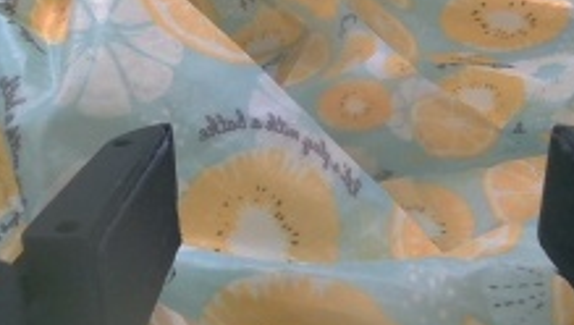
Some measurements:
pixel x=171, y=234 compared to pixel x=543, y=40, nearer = Pixel x=171, y=234
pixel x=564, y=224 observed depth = 9 cm
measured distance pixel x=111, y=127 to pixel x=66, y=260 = 8 cm
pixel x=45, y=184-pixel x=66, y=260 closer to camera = Pixel x=66, y=260
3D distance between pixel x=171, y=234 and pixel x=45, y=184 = 5 cm
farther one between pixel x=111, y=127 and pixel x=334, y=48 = Pixel x=334, y=48
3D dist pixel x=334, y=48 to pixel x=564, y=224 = 16 cm
